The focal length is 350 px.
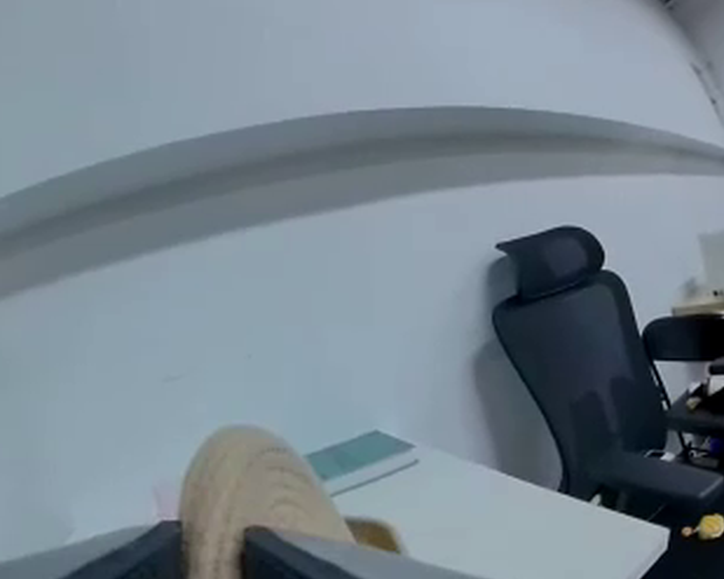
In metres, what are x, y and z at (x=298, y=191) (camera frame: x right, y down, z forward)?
(-0.145, -0.245, 0.878)

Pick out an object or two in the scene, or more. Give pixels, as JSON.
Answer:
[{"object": "woven lid", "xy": [244, 465]}]

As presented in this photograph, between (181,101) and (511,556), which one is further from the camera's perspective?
(181,101)

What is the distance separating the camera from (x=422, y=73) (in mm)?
932

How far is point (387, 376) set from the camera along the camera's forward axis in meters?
0.876

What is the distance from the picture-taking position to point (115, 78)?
0.590 m

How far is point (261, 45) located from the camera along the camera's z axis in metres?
0.753

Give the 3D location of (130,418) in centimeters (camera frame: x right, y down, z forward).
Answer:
(-47.4, 26.9, 59.6)

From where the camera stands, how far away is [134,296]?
2.150 ft

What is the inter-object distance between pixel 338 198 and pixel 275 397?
0.515m

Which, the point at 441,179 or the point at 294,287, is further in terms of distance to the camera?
the point at 441,179

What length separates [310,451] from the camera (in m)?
0.757

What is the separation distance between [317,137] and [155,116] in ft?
1.234

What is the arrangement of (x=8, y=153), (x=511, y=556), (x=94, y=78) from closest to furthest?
(x=511, y=556)
(x=8, y=153)
(x=94, y=78)

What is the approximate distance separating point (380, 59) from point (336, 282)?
0.577m

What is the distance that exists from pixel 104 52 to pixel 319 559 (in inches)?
37.90

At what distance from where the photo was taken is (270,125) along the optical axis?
714mm

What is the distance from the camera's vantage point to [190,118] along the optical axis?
63.6 centimetres
